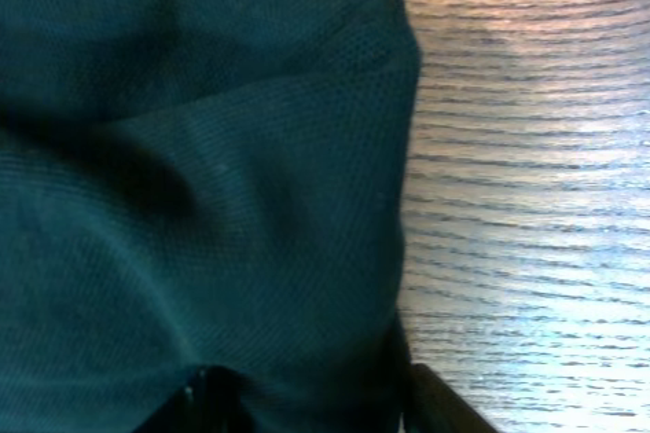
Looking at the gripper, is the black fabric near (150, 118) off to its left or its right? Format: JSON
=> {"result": "left"}
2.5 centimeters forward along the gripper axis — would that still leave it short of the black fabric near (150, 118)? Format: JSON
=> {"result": false}
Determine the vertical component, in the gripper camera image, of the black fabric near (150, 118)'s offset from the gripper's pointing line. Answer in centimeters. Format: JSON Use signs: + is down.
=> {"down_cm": -5.3}
